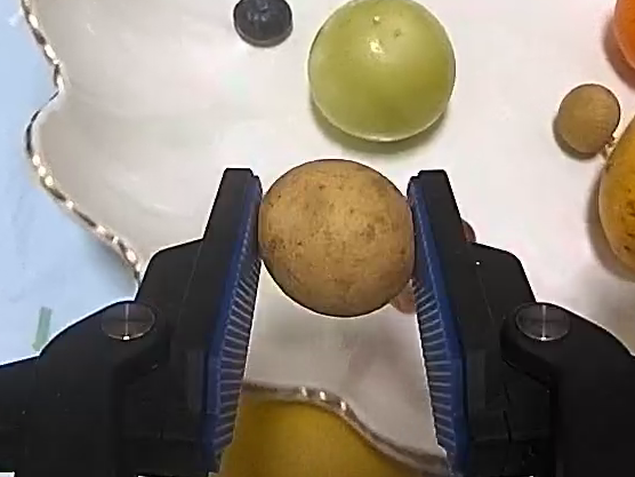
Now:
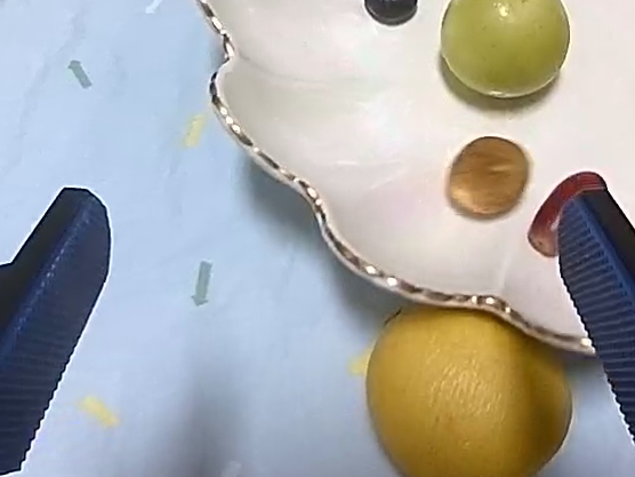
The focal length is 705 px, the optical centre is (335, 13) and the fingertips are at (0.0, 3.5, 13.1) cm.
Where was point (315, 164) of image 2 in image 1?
[152, 209]
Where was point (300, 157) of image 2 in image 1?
[133, 204]
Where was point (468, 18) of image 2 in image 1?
[336, 51]
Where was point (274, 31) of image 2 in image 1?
[123, 53]
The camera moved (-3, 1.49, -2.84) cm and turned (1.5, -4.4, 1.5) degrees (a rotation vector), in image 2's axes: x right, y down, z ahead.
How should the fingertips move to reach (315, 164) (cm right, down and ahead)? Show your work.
In image 1: (152, 209)
Lens distortion: too large to triangulate
Depth by eye: about 21.9 cm
Right of the camera = (x - centre x) * depth / focal length = (315 - 335) * 21.9 / 705 = -0.6 cm
Down from the camera = (y - centre y) * depth / focal length = (164 - 13) * 21.9 / 705 = 4.7 cm
Offset = (right, down, depth) - fingertips = (-0.6, 4.7, 21.9) - (0.0, 3.5, 13.1) = (-0.6, 1.2, 8.8) cm
Would closing now pinch that exact spot? no
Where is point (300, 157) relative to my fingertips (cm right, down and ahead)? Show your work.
In image 1: (133, 204)
Lens distortion: too large to triangulate
Depth by eye: about 21.3 cm
Right of the camera = (x - centre x) * depth / focal length = (300 - 335) * 21.3 / 705 = -1.1 cm
Down from the camera = (y - centre y) * depth / focal length = (157 - 13) * 21.3 / 705 = 4.4 cm
Offset = (right, down, depth) - fingertips = (-1.1, 4.4, 21.3) - (0.0, 3.5, 13.1) = (-1.1, 0.9, 8.2) cm
Would closing now pinch that exact spot? no
